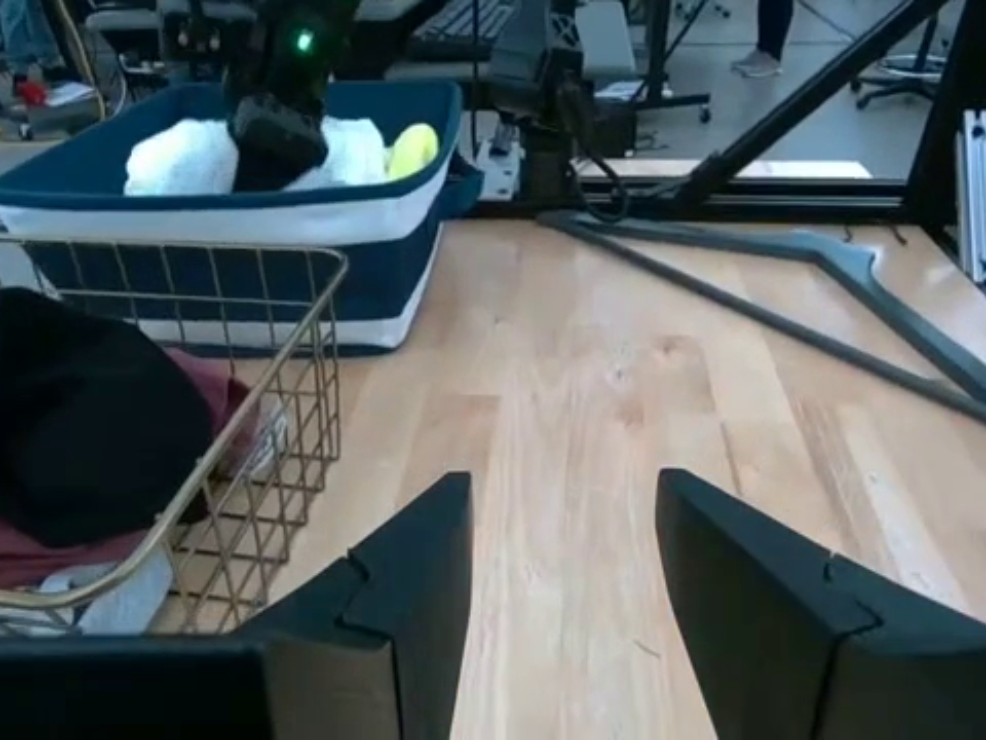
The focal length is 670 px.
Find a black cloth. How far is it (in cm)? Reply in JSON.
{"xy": [15, 401], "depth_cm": 27.8}
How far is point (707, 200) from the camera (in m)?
0.652
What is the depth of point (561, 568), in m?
0.330
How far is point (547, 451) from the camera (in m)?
0.400
